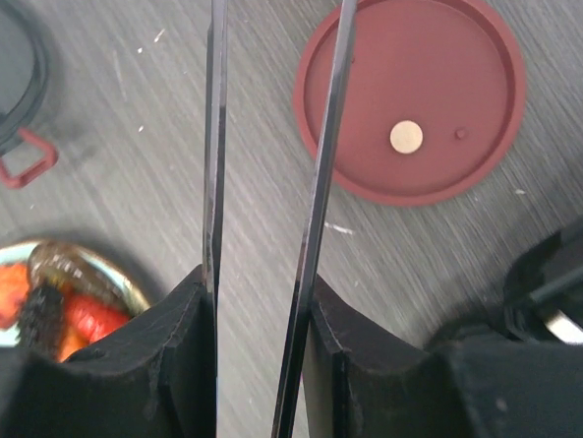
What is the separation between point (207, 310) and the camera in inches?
4.96

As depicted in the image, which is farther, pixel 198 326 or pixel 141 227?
pixel 141 227

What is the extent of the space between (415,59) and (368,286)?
15.7cm

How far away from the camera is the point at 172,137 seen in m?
0.305

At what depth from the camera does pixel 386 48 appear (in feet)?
0.943

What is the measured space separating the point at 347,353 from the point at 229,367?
26.6 cm

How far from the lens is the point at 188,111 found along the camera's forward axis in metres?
0.303

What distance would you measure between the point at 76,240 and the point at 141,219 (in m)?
0.056

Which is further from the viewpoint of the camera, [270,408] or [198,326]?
[270,408]

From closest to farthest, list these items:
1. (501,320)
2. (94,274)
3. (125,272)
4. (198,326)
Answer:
(198,326) < (501,320) < (94,274) < (125,272)

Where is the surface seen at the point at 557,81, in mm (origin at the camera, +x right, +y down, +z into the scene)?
(172, -89, 287)

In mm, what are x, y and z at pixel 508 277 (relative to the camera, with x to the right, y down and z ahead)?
(130, 35, 262)

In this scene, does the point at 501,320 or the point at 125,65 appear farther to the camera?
the point at 125,65

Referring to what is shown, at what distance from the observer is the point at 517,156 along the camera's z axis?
0.960ft

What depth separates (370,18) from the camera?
286 mm

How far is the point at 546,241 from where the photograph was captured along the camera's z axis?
245mm

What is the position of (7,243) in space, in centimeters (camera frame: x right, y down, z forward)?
(-22.6, 1.9, 32.1)

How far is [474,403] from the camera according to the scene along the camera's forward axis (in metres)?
0.036

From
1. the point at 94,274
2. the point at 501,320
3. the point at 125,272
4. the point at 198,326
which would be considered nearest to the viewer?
the point at 198,326

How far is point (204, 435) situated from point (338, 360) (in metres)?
0.067

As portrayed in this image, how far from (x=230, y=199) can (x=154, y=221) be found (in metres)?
0.060

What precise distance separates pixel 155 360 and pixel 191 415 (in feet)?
0.127

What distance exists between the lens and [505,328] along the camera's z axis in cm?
25.5
